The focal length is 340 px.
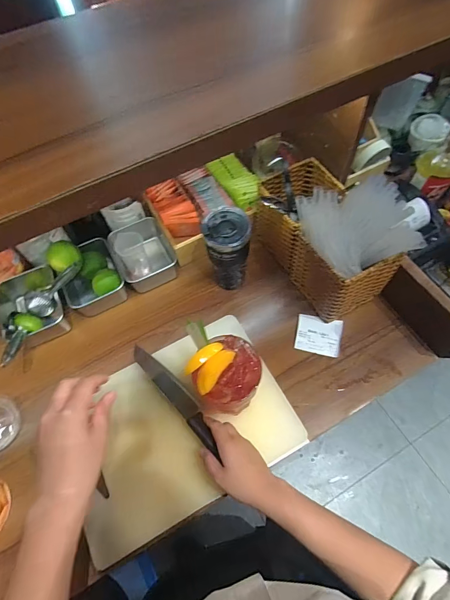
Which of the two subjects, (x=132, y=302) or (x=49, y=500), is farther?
(x=132, y=302)

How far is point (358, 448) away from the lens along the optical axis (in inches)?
47.90

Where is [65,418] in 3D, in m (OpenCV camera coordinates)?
(-0.147, 0.109, 0.309)

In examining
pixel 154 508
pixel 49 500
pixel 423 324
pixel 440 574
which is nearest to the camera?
pixel 49 500

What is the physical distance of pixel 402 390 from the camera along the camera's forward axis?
129.3cm

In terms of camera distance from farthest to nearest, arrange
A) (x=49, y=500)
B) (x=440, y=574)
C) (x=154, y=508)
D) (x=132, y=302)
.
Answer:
(x=132, y=302), (x=154, y=508), (x=440, y=574), (x=49, y=500)

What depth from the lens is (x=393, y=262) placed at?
1.705 feet

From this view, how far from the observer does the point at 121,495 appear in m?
0.50

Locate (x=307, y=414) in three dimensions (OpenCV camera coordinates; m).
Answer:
(0.133, 0.183, 0.538)

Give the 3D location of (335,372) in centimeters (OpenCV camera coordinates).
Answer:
(19.0, 12.5, 57.8)

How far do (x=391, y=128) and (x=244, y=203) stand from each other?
0.51 m

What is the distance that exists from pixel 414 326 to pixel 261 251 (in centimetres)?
32.1

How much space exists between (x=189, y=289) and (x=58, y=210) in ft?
1.12

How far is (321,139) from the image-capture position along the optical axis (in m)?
0.58

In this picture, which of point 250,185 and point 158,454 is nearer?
point 158,454

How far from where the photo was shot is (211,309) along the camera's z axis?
2.151 ft

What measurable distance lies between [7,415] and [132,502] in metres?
0.25

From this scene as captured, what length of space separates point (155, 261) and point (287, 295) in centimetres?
29.1

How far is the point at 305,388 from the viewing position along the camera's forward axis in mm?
571

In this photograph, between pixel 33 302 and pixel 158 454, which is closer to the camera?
pixel 158 454

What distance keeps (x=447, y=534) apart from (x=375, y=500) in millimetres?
224

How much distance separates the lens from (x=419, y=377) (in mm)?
1295

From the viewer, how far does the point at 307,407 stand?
546mm
